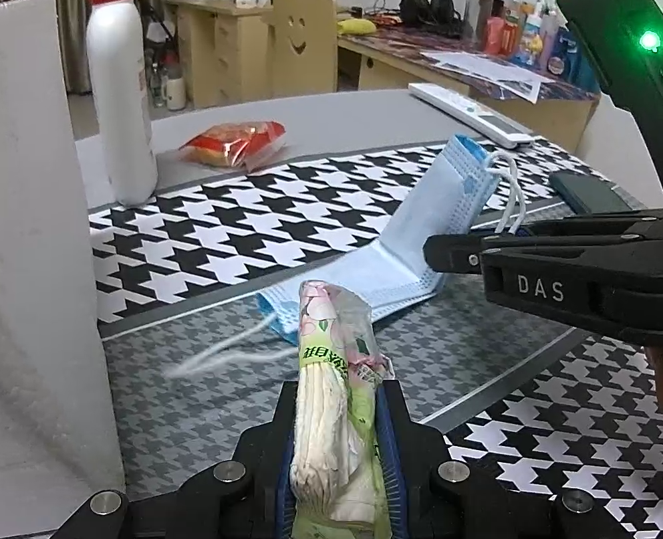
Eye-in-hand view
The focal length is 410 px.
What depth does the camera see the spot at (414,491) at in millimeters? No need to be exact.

70mm

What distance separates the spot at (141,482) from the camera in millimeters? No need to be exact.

135mm

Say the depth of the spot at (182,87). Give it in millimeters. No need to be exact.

2409mm

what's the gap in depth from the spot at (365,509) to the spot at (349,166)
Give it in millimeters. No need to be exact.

254mm

